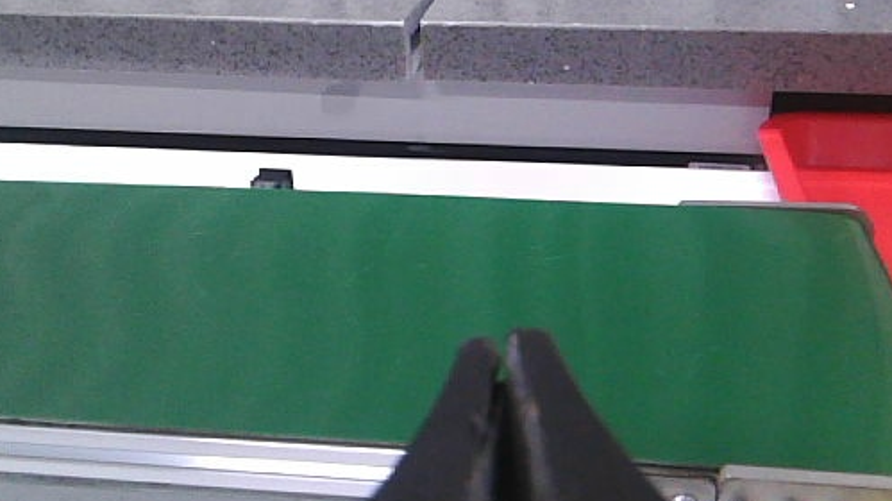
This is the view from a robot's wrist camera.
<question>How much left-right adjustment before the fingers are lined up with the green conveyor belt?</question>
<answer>7.4 cm to the right</answer>
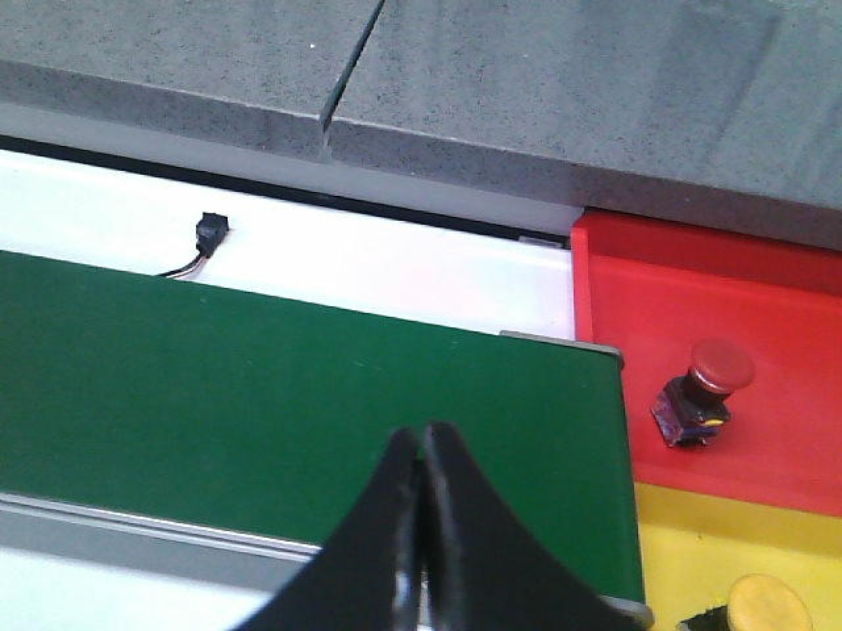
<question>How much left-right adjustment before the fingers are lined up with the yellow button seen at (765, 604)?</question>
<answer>15.5 cm to the right</answer>
